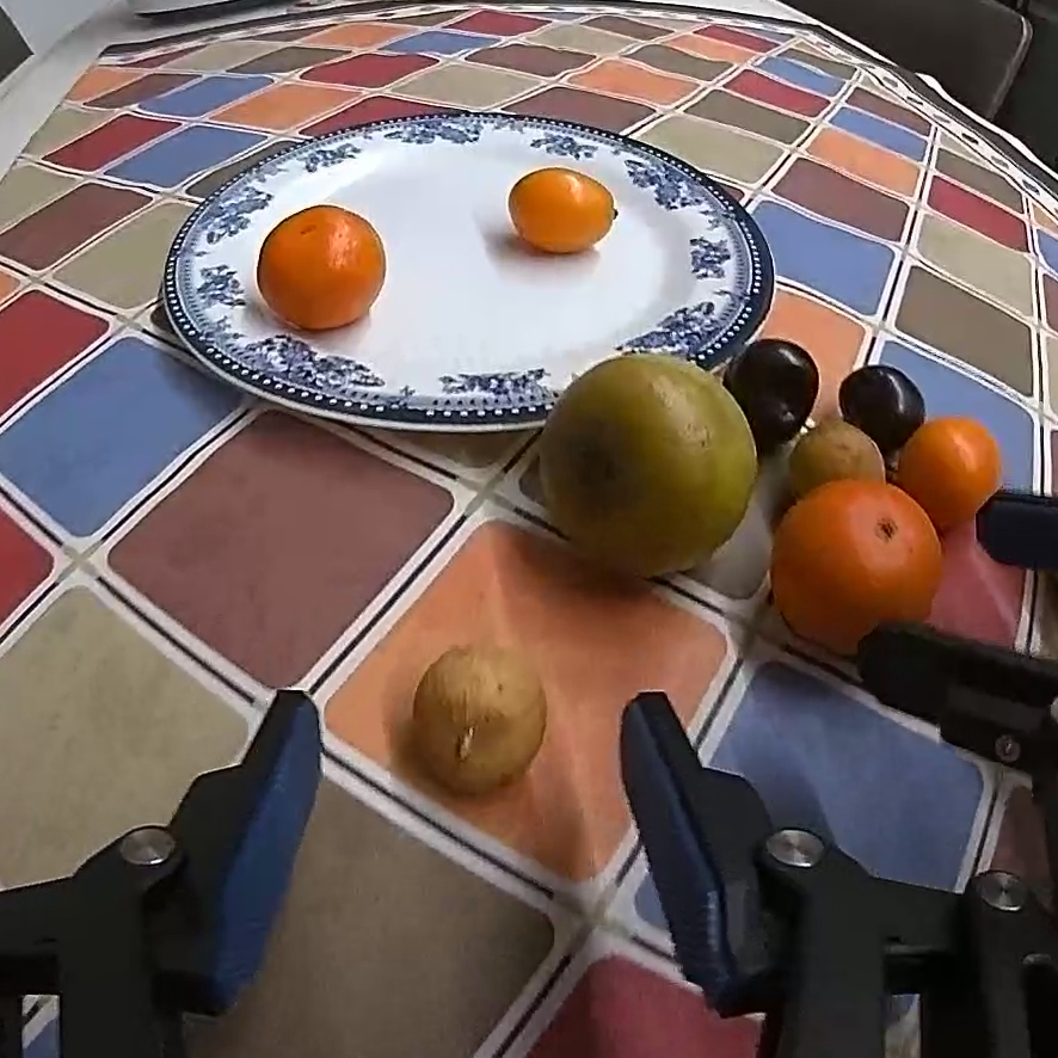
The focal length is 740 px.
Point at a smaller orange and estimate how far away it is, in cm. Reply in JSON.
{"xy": [321, 263], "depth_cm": 20.4}
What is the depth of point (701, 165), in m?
0.315
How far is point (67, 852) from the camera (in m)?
0.128
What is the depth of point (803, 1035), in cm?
4.8
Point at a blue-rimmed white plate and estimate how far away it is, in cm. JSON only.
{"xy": [480, 327], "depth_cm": 22.5}
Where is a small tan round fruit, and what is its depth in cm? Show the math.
Position in the image: (480, 700)
Opposite edges: (478, 646), (478, 793)
Apparent size = 793 - 646 = 147 px
True size ≈ 2.8 cm
Distance = focal length * true size / apparent size = 740 * 2.8 / 147 = 14.1 cm
